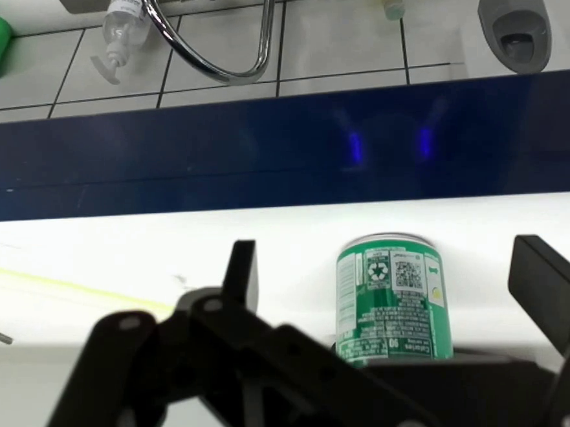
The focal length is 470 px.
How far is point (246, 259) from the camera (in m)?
0.141
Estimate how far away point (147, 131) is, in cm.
27.2
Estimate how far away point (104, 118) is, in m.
0.284
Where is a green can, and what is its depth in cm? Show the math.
Position in the image: (392, 312)
Opposite edges: (336, 302), (445, 293)
Span in pixels = √((445 − 336)² + (302 − 293)²) = 109 px
True span ≈ 5.7 cm
Depth = focal length × true span ÷ span in pixels = 470 × 5.7 ÷ 109 = 24.6 cm
